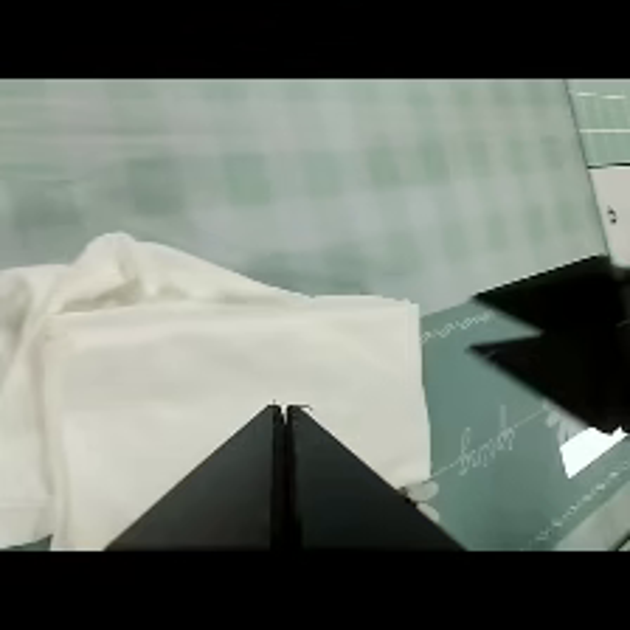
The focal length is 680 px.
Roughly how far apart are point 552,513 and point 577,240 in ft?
1.078

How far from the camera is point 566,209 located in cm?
80.4

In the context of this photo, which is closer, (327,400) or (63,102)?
(63,102)

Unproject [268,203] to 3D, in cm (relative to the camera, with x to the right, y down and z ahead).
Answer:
(-1.8, -9.1, 50.3)

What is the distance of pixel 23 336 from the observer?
374 mm

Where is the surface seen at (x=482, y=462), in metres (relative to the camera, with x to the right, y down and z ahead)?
(0.175, 0.127, 0.627)

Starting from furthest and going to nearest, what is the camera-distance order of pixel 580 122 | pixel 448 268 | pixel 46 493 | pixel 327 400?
pixel 580 122, pixel 448 268, pixel 327 400, pixel 46 493

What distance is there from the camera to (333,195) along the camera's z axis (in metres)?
0.549

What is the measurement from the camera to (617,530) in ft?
2.526

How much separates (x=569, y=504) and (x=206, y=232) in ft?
1.639

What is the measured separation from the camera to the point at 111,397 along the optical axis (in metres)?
0.403

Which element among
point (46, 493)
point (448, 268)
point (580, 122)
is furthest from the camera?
point (580, 122)

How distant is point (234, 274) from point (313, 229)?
88mm

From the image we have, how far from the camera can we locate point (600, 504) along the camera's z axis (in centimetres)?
75.4

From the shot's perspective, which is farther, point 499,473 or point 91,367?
point 499,473

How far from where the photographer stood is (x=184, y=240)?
0.450m

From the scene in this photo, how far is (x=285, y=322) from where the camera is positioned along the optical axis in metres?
0.498

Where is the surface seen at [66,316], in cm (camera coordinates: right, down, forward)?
(-13.2, -0.5, 39.2)

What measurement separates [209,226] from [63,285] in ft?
0.376

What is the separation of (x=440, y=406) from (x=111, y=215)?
13.13 inches

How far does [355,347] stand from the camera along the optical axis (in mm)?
541

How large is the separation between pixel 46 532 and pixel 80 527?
0.019 metres

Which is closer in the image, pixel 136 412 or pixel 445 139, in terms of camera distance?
pixel 136 412
